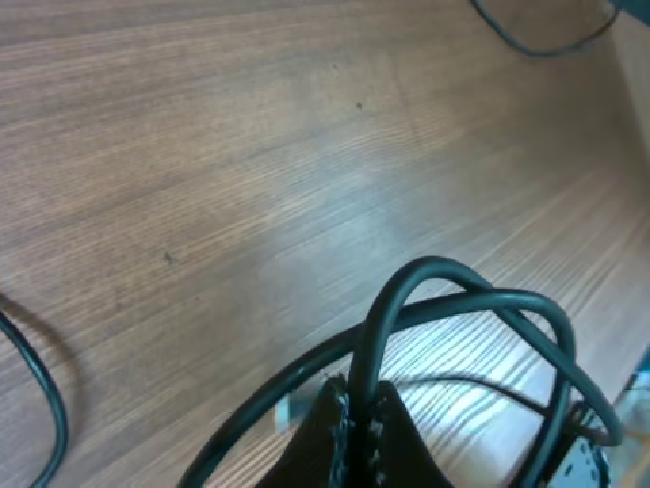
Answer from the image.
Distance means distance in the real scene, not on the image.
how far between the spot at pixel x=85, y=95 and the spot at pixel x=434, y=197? approximately 282 millimeters
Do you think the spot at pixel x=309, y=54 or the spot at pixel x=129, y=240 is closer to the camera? the spot at pixel x=129, y=240
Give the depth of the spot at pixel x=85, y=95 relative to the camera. approximately 271 millimeters
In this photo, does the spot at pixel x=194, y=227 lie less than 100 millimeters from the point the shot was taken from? no
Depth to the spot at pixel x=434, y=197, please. approximately 407 millimeters
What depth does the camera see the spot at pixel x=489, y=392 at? approximately 421 millimeters
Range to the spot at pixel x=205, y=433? approximately 285 millimeters
